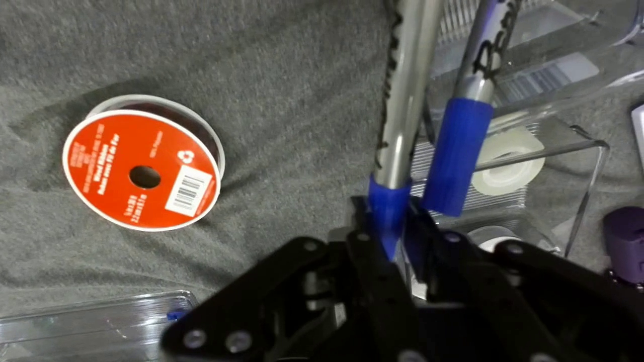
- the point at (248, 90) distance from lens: 24.2 cm
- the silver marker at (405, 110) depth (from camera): 13.1 cm
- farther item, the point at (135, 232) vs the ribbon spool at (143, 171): the point at (135, 232)
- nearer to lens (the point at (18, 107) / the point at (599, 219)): the point at (18, 107)
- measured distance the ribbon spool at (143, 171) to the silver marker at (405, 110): 20.6 cm
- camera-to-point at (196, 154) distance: 25.1 cm
